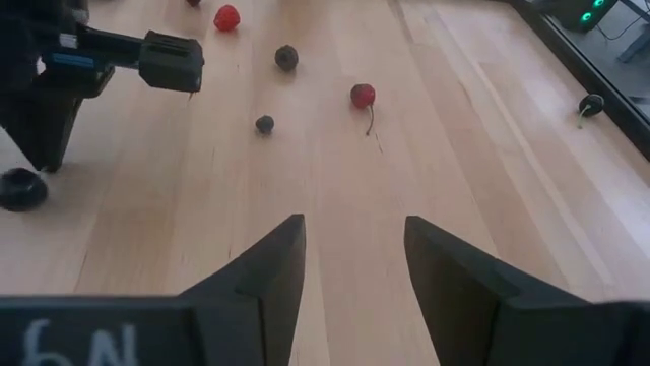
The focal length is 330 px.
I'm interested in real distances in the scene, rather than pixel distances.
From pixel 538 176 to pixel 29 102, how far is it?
0.395m

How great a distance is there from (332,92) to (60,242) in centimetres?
24.8

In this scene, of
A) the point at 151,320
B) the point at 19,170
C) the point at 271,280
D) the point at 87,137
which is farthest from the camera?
the point at 87,137

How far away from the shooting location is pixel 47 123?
0.197 m

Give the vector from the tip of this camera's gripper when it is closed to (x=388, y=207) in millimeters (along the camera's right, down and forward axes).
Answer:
(39, 2, 148)

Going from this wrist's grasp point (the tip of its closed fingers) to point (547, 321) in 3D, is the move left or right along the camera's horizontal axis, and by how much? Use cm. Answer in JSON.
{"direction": "right", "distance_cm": 2.0}

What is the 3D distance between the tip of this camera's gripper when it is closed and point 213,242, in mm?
135

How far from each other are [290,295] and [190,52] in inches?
6.64

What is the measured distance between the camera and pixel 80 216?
20.8 centimetres

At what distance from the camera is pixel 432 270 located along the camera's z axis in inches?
3.23

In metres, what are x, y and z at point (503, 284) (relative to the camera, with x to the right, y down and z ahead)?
(0.034, 0.019, 0.061)

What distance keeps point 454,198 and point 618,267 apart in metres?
0.140

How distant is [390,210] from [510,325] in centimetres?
20.5

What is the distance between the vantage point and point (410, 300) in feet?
0.708

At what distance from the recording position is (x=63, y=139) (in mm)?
207

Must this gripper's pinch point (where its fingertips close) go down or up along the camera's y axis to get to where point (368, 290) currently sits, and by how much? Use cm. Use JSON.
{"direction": "down", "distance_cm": 5.2}

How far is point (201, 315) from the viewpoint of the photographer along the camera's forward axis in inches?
1.68

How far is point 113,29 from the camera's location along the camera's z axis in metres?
0.324

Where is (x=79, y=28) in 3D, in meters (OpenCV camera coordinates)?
(-0.136, -0.085, 0.182)

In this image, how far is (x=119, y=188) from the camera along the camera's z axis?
224 millimetres

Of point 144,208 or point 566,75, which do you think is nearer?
point 144,208

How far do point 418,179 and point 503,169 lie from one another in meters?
0.092

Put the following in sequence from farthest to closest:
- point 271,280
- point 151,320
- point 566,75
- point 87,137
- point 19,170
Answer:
1. point 566,75
2. point 87,137
3. point 19,170
4. point 271,280
5. point 151,320

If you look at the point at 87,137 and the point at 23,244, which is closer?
the point at 23,244

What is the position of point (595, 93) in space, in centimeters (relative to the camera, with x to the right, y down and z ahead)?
(34.7, -11.4, 41.8)

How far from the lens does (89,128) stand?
0.249 meters

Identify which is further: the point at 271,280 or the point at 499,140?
the point at 499,140
